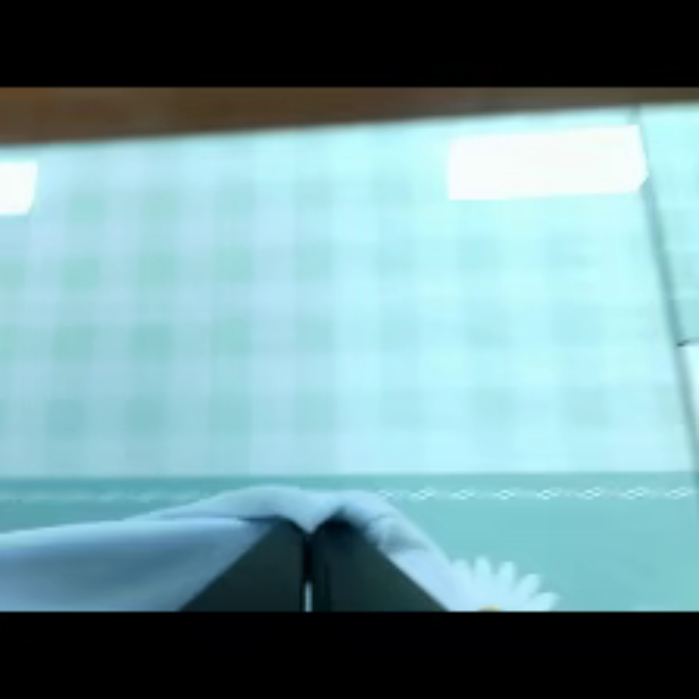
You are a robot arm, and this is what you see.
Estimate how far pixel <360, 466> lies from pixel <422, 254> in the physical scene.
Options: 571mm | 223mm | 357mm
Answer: 223mm
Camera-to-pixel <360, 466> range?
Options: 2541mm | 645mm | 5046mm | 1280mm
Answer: 645mm
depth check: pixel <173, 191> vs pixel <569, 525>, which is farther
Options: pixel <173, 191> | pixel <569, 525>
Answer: pixel <173, 191>
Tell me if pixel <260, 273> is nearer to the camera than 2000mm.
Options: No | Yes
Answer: Yes
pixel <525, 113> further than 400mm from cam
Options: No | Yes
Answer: Yes
